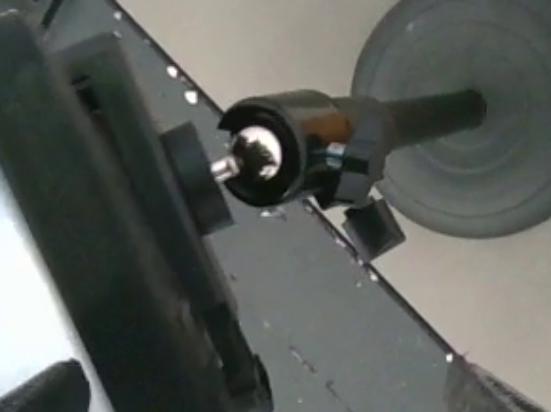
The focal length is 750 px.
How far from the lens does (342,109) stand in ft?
0.63

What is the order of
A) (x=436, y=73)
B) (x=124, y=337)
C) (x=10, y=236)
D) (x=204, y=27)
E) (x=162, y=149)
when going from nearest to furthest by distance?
1. (x=124, y=337)
2. (x=162, y=149)
3. (x=436, y=73)
4. (x=204, y=27)
5. (x=10, y=236)

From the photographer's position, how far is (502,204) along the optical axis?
318 mm

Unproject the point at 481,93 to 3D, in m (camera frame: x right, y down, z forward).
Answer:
(0.086, -0.046, 0.313)

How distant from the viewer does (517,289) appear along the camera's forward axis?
0.33 m

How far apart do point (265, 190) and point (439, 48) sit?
169 millimetres

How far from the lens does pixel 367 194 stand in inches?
7.13

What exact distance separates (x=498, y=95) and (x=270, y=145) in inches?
6.48

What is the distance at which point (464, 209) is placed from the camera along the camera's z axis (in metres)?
0.33

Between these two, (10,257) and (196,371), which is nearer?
(196,371)

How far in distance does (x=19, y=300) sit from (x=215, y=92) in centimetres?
20.0

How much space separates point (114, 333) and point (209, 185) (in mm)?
77

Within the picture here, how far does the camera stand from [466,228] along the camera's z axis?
1.082 feet

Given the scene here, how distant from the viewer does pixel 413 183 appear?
335 millimetres

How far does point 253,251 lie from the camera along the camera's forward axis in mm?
389

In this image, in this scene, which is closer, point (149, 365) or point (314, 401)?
point (149, 365)

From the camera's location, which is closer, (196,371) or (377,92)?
(196,371)

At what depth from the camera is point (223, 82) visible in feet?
1.26

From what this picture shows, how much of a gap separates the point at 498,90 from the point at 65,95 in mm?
248

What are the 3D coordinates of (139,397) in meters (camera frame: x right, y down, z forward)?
(-0.018, 0.025, 0.095)

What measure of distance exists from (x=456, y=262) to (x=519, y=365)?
0.06m

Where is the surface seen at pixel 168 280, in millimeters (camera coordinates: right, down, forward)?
(-15, 10, 103)

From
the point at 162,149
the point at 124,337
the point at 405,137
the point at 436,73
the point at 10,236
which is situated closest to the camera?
the point at 124,337
